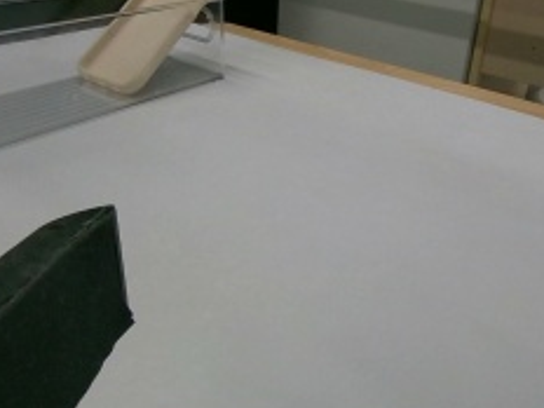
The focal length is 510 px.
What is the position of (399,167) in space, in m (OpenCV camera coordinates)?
(0.084, -0.024, 0.329)

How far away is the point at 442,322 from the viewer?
0.695 ft

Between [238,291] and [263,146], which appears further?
[263,146]

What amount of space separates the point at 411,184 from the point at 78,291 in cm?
25.9

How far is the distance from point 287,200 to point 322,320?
96 mm

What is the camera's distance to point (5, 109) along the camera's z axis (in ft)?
1.15

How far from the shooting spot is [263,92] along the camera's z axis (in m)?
0.45

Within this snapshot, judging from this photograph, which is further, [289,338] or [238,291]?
[238,291]

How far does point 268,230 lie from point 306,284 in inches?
1.82

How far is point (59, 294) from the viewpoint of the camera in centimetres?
7.6

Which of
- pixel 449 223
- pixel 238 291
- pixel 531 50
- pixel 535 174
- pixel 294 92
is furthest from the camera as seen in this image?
pixel 531 50

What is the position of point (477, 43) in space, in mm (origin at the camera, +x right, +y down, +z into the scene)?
(604, -472, 1438)

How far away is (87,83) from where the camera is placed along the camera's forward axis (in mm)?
386

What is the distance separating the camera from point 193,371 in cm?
19.6

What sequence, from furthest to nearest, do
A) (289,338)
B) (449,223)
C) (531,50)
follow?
(531,50), (449,223), (289,338)

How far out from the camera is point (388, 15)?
156.4 cm

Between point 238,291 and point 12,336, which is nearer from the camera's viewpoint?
point 12,336

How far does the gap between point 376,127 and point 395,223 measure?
0.13 m

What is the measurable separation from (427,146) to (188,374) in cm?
23.9

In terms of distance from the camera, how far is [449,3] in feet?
4.63

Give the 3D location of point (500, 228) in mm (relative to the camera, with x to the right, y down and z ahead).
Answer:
(125, 14, 269)

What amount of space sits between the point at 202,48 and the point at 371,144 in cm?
19.2

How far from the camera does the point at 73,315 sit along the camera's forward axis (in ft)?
0.26
